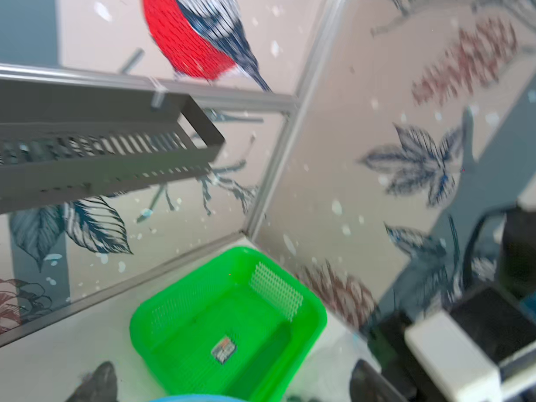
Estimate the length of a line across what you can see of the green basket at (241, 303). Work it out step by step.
Actual size ≈ 26.4 cm
Edges: (169, 286), (289, 381)
Size in the image = √((289 − 169)² + (381 − 286)²) = 153 px
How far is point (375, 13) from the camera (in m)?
0.639
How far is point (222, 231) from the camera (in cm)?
92.6
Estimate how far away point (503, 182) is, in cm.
52.8
